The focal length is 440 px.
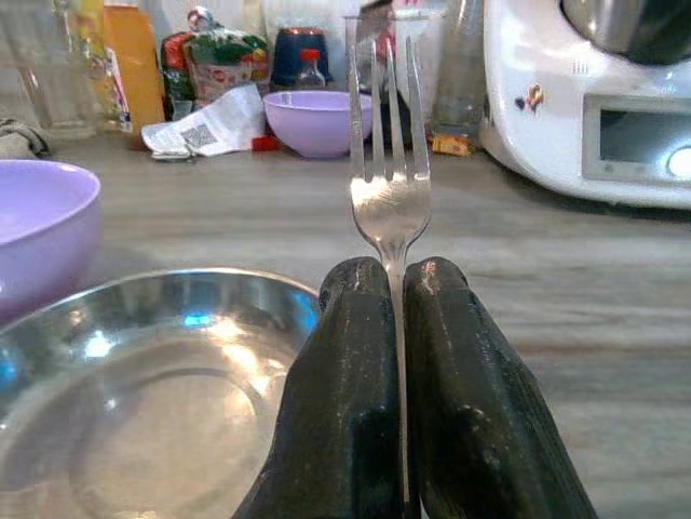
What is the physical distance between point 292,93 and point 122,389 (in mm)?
469

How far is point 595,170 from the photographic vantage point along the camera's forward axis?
385 mm

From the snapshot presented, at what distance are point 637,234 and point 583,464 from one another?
26.6cm

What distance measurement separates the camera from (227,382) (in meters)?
0.188

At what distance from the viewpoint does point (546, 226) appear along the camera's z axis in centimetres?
36.8

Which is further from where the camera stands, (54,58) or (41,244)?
(54,58)

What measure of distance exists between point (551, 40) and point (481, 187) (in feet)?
0.508

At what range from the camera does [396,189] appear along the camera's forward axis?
0.412ft

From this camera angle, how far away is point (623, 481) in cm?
15.9

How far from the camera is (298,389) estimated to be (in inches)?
2.48

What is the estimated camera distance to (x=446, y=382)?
0.203ft

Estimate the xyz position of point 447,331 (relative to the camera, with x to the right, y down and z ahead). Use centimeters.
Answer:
(1.6, 1.2, 6.9)

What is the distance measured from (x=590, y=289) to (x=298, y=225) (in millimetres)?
212

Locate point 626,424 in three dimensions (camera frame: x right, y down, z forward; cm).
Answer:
(11.8, 7.1, 18.3)

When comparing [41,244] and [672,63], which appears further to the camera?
[672,63]

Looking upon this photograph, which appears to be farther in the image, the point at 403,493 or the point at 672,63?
the point at 672,63

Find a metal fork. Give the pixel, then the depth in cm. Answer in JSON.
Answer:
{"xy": [388, 195], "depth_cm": 12.5}

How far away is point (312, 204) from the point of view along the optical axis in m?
0.396
